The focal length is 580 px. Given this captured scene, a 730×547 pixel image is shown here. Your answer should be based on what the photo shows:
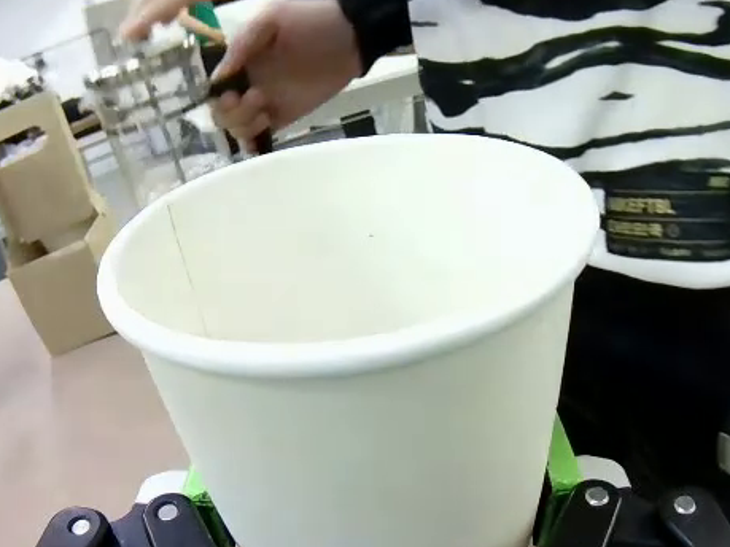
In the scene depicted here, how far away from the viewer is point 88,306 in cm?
48.0

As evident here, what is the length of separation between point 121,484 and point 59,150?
34.3 cm

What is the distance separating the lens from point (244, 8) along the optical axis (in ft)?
14.588

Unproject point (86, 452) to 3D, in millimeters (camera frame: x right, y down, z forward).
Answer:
(-189, 123, 351)

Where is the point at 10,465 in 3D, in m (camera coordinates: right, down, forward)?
(-0.256, 0.140, 0.349)

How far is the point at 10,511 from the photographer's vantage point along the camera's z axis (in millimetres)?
304

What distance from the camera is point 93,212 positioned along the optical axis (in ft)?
1.760

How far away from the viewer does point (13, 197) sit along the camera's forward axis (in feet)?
1.613

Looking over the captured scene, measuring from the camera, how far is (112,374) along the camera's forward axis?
435 mm

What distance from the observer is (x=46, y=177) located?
0.502 metres

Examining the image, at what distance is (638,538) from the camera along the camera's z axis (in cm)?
8.7

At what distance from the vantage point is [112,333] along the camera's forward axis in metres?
0.497

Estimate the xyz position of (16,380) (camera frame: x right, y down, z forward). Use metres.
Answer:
(-0.317, 0.099, 0.456)
